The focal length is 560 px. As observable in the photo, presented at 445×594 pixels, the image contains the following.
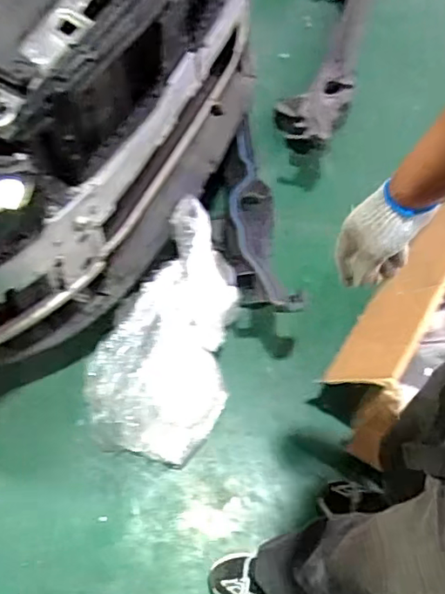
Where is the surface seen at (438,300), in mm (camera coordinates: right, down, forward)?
(500, 13, 1380)

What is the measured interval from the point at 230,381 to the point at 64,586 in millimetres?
617

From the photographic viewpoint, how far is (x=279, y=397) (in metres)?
1.438

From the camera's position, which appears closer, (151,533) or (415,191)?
(415,191)

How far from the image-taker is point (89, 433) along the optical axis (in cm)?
136.9

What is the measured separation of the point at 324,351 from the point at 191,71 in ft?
2.495

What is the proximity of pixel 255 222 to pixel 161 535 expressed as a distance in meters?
0.861

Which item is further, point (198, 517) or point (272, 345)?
point (272, 345)

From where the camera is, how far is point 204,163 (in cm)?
155.9

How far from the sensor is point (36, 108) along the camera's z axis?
3.098 feet

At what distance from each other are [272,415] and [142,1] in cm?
94.3

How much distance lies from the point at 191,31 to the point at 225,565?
1.148 m

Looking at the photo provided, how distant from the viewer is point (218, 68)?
155.0 cm

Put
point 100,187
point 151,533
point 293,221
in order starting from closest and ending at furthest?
point 100,187
point 151,533
point 293,221

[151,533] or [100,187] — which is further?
[151,533]

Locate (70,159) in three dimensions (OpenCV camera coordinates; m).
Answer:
(-0.292, -0.261, 1.081)

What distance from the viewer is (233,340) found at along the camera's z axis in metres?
1.514

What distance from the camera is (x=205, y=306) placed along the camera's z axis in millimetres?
1387

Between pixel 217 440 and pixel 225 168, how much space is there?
0.812 m

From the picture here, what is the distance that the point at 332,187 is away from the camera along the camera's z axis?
1.806 metres

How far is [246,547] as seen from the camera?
1.276m

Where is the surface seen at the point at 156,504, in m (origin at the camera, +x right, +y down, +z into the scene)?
(-0.158, 0.496, 1.305)

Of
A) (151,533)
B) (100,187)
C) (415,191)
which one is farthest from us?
(151,533)
